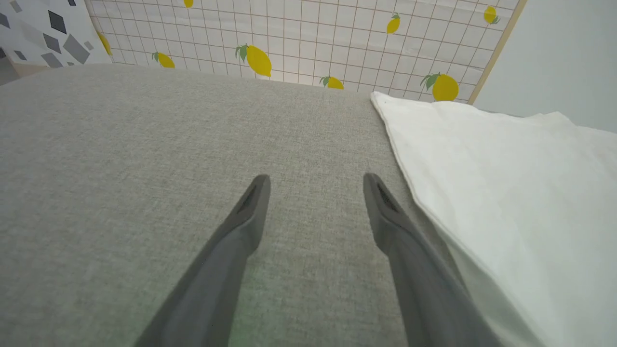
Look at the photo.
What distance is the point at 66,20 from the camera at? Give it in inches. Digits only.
29.1
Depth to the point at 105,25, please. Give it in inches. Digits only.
29.1
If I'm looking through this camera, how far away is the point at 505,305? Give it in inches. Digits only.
3.6
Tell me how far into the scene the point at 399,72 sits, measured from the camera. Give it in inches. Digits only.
26.7
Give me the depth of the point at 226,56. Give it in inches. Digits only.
29.2
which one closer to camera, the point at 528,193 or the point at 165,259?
point at 165,259
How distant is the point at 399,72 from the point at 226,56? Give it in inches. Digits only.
20.7
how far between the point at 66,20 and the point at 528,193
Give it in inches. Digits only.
48.1
